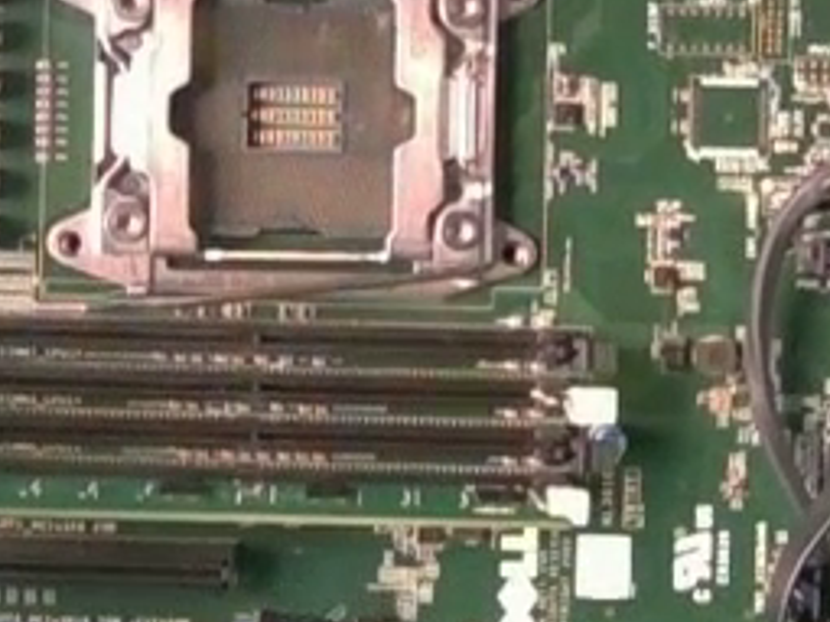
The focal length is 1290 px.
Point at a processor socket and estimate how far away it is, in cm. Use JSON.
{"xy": [291, 83], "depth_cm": 27.3}
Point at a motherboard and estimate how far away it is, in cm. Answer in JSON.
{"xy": [226, 131], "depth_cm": 27.3}
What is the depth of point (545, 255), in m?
0.274
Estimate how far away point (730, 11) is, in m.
0.274
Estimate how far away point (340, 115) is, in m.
0.273
